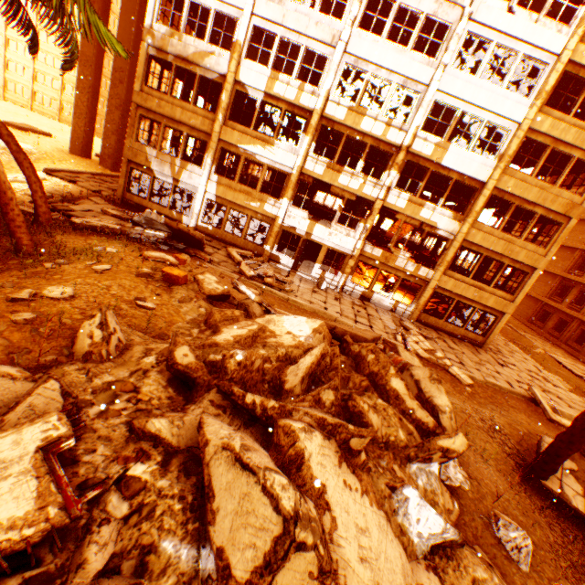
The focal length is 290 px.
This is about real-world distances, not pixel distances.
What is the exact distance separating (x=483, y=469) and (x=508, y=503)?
834mm

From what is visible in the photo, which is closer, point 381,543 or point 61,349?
point 381,543

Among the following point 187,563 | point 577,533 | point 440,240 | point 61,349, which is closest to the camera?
point 187,563

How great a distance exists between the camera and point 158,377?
4832mm

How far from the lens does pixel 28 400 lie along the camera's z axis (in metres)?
3.39

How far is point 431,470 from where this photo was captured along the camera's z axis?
5.44 meters

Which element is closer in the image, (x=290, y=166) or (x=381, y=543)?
(x=381, y=543)

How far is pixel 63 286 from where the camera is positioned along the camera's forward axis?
649 cm

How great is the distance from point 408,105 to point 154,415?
2217 centimetres

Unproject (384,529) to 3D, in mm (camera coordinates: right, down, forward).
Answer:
(1242, 3207, 3955)

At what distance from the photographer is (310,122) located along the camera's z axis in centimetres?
1570

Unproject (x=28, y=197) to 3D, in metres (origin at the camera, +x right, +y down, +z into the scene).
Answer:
(-13.97, -5.01, 15.50)

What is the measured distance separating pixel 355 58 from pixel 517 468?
18398 millimetres

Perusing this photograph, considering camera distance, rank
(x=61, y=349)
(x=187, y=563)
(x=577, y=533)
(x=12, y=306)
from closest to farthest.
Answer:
(x=187, y=563), (x=61, y=349), (x=12, y=306), (x=577, y=533)

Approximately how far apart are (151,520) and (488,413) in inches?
452

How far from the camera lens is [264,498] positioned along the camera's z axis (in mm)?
2641

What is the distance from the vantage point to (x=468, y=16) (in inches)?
539

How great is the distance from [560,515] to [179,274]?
12.1 meters

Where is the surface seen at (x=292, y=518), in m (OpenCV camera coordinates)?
(0.00, 1.95, 2.52)

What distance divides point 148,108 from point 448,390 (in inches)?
821

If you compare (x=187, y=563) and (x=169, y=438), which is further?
(x=169, y=438)

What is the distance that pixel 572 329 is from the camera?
27.8 meters

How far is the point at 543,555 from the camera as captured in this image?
5859mm
